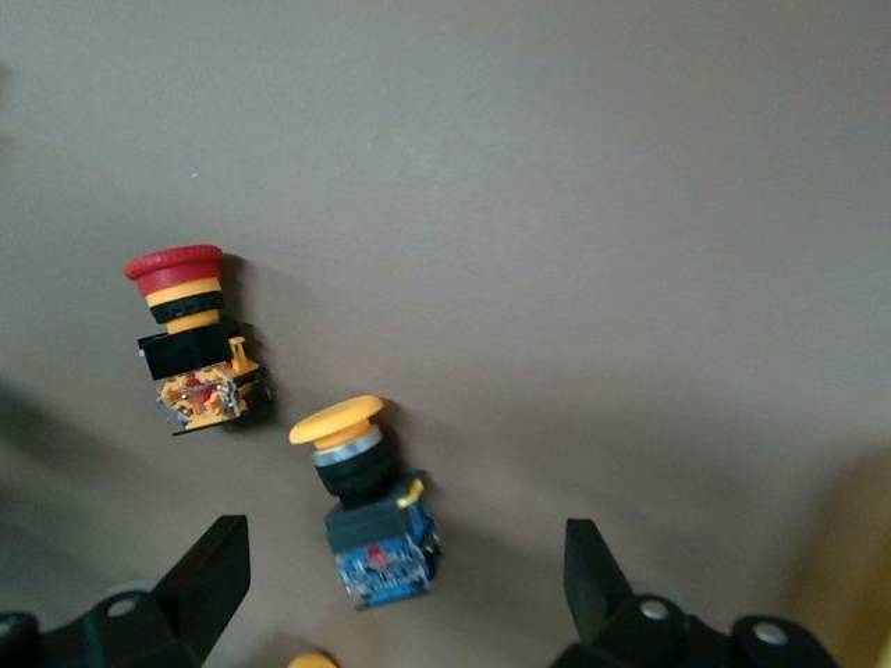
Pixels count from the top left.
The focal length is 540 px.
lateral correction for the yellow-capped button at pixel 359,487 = left
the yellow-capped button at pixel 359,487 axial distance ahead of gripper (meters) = 0.045
